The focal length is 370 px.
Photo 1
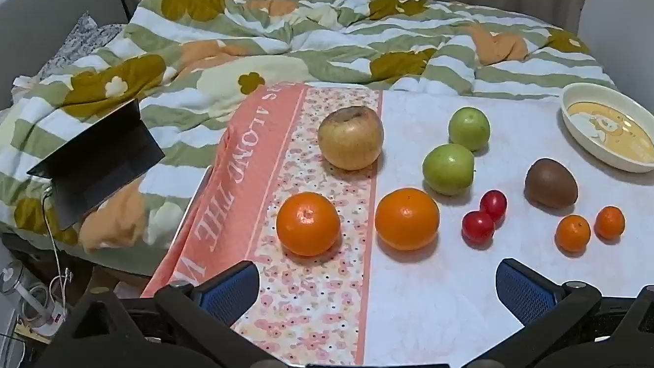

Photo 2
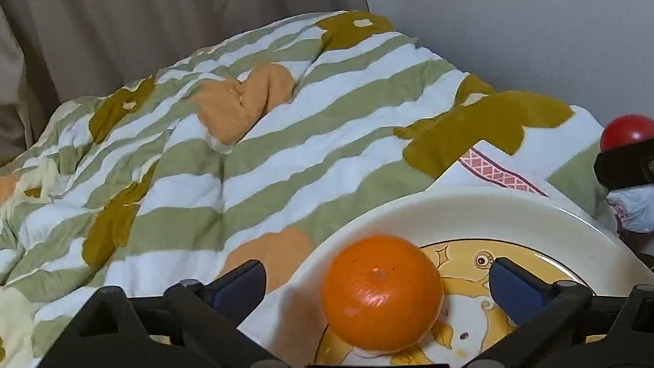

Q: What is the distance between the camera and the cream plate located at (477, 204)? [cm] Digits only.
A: 20.4
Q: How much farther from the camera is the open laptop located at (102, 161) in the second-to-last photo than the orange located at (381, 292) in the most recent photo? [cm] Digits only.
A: 51.5
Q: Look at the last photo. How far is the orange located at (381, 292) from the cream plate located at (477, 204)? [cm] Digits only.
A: 8.2
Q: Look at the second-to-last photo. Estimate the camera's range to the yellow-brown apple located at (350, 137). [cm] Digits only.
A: 36.8
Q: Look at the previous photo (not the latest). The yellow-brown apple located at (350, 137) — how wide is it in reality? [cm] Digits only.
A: 6.9
